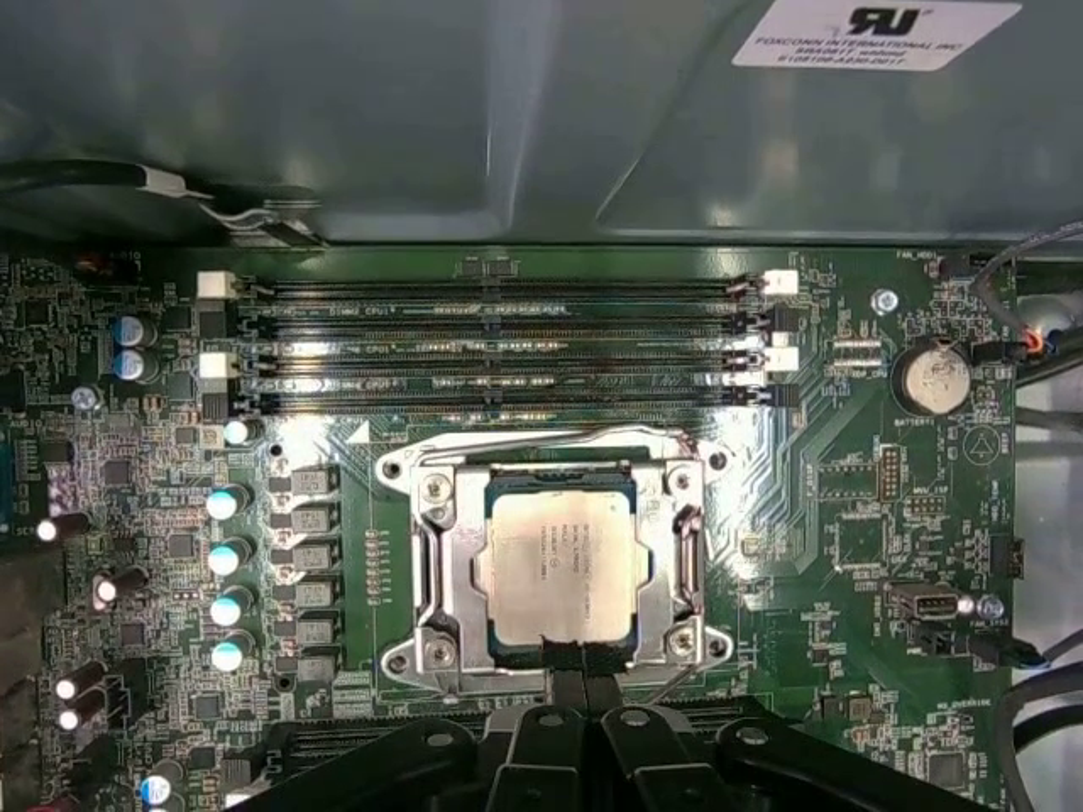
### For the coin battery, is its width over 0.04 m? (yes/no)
no

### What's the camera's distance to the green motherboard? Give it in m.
0.204

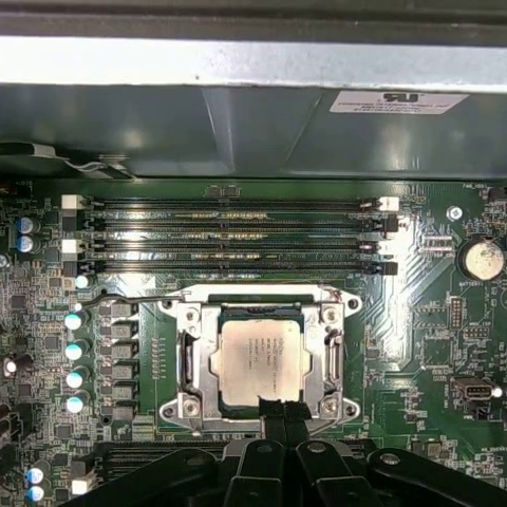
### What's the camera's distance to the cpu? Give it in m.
0.208

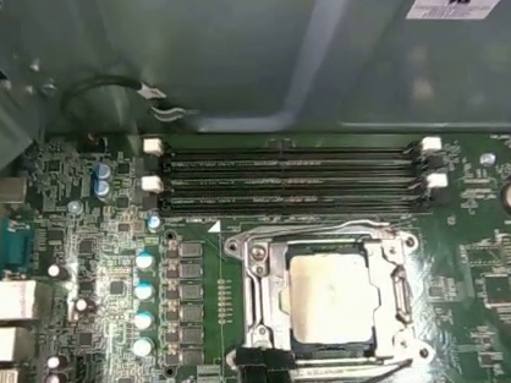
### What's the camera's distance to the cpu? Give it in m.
0.242

